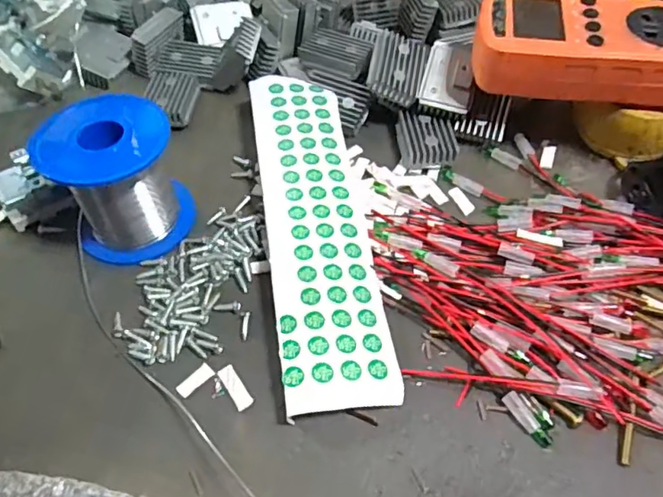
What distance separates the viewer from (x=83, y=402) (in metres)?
0.252

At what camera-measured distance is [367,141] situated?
0.362 m

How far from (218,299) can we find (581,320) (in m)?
0.182

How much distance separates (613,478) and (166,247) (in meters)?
0.241

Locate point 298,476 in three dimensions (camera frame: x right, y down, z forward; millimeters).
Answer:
(-14, 97, 233)

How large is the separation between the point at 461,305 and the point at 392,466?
83 mm

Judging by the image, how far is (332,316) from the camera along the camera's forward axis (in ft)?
0.854

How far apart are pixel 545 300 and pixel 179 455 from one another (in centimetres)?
18.8

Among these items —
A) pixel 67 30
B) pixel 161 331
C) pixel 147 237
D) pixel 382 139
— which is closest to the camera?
pixel 161 331

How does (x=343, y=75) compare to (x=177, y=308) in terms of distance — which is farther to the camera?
(x=343, y=75)

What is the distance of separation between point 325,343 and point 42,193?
186 millimetres

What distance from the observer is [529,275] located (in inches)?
11.19

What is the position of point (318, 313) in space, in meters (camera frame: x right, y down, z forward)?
(-0.006, 0.031, 0.260)

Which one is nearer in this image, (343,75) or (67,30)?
(343,75)

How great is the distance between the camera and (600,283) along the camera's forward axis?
11.09 inches

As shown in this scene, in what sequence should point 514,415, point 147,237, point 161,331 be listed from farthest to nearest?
point 147,237
point 161,331
point 514,415

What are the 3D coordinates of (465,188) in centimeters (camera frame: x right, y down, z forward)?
(8.1, -3.6, 33.2)

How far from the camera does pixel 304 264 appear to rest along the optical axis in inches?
10.85

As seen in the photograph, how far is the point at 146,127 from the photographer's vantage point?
273 millimetres

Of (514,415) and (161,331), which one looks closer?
(514,415)

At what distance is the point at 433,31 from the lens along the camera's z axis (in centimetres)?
42.3

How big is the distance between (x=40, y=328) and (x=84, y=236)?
0.054 m

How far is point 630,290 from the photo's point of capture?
290mm
